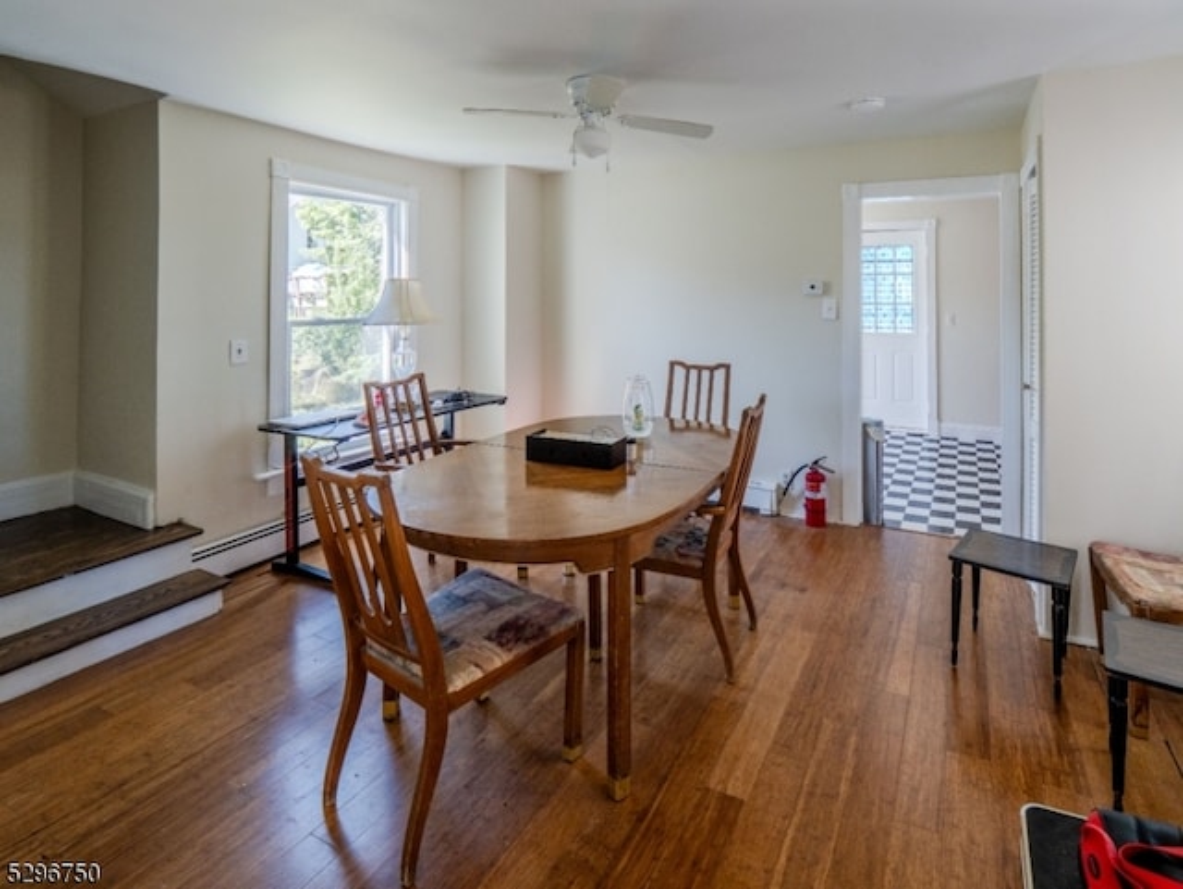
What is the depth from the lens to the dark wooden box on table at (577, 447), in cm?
253.9
